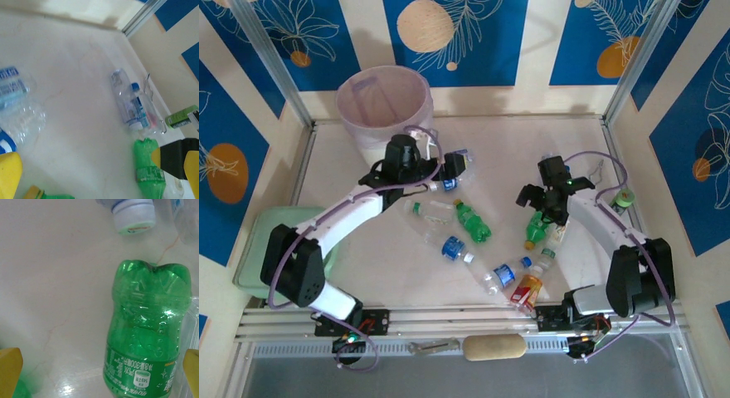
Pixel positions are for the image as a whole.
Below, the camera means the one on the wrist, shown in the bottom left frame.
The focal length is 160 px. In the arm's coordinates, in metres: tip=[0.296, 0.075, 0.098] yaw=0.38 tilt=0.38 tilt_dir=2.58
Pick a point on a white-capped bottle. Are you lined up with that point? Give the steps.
White-capped bottle: pixel (134, 215)
Where the gripper would land: (113, 333)
Offset right in the picture: about 0.013 m
Offset up in the picture: about 0.089 m
Picture right, in the arm's axes = (cos(yaw), sin(yaw)) = (cos(0.38), sin(0.38)) = (0.929, 0.371)
Picture up, in the arm's axes = (-sin(yaw), cos(yaw)) = (-0.371, 0.929)
Move = offset right * picture right + offset up * picture up = 0.013 * (0.929, 0.371) + 0.089 * (-0.371, 0.929) = (-0.021, 0.088) m
New position = tip + move = (0.296, 0.075) + (-0.021, 0.088) = (0.275, 0.163) m
Distance to move = sqrt((-0.021)^2 + 0.088^2) = 0.090 m
Lined up (within 0.02 m)? 0.090 >= 0.02, so no
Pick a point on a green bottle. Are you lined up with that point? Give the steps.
Green bottle: pixel (147, 335)
Where the gripper would land: (113, 333)
Offset right in the picture: about 0.026 m
Offset up in the picture: about 0.003 m
Picture right, in the arm's axes = (cos(yaw), sin(yaw)) = (cos(0.38), sin(0.38)) = (0.929, 0.371)
Picture up, in the arm's axes = (-sin(yaw), cos(yaw)) = (-0.371, 0.929)
Move = offset right * picture right + offset up * picture up = 0.026 * (0.929, 0.371) + 0.003 * (-0.371, 0.929) = (0.023, 0.012) m
New position = tip + move = (0.296, 0.075) + (0.023, 0.012) = (0.319, 0.087) m
Distance to move = sqrt(0.023^2 + 0.012^2) = 0.026 m
Lined up (within 0.02 m)? 0.026 >= 0.02, so no
